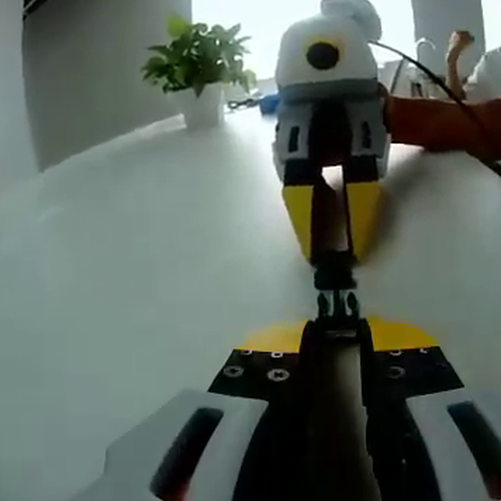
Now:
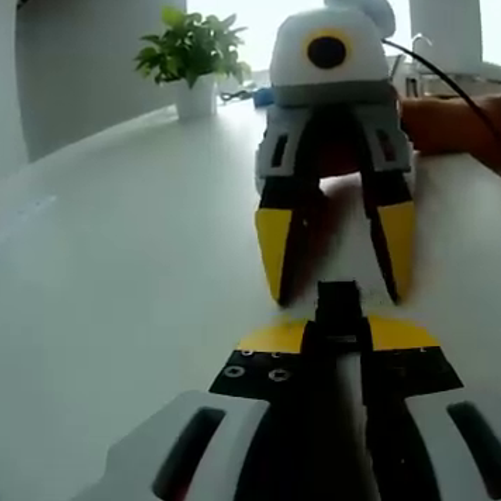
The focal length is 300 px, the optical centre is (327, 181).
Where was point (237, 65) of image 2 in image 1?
[242, 74]
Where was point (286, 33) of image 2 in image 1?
[289, 39]
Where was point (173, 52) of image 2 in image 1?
[180, 62]
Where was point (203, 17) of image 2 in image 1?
[208, 27]
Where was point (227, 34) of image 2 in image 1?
[232, 43]
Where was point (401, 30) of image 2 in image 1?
[405, 34]
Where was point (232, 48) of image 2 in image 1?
[238, 57]
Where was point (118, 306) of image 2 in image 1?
[131, 298]
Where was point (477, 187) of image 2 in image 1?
[474, 183]
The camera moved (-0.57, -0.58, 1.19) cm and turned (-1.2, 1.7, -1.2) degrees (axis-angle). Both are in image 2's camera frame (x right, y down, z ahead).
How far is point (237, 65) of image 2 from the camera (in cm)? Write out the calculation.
In image 1: (242, 74)
Lens distortion: too large to triangulate
Estimated depth ~ 82.3 cm
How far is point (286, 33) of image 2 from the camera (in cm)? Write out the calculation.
In image 1: (289, 39)
Lens distortion: too large to triangulate
Estimated depth ~ 16.6 cm
